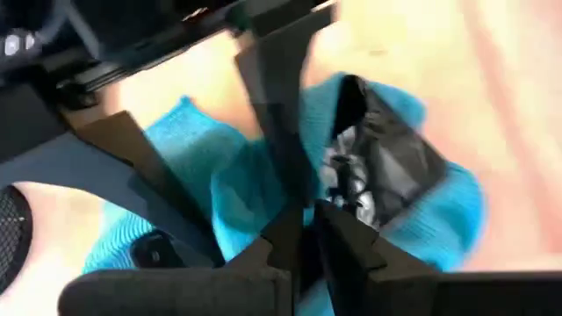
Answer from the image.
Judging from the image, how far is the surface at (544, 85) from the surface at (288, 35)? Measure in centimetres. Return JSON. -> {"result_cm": 17.0}
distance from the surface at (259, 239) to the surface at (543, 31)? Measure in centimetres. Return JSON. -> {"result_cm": 22.4}
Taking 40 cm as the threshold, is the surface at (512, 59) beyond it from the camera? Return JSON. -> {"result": false}
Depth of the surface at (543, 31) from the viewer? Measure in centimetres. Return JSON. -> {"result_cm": 17.7}
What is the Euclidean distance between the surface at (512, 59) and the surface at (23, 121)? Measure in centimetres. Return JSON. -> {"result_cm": 24.3}
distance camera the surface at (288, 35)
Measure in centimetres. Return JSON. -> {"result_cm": 9.5}
